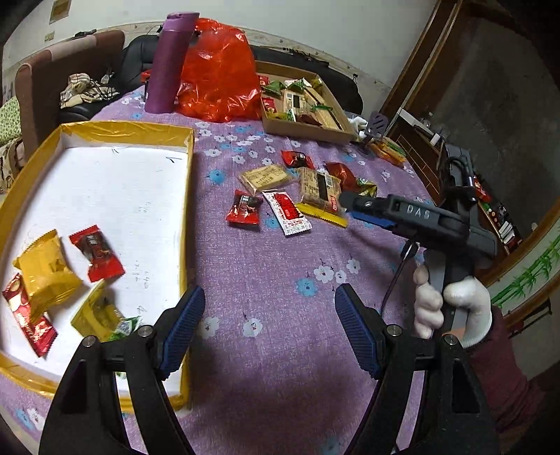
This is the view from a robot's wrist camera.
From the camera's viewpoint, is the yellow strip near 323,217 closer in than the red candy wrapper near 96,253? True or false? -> False.
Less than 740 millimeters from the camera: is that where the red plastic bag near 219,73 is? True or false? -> True.
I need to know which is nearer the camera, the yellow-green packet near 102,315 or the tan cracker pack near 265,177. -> The yellow-green packet.
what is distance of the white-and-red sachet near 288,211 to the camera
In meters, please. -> 0.266 meters.
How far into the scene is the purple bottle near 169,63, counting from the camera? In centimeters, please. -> 27.5 centimeters.
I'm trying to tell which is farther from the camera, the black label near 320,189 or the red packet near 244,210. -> The black label.
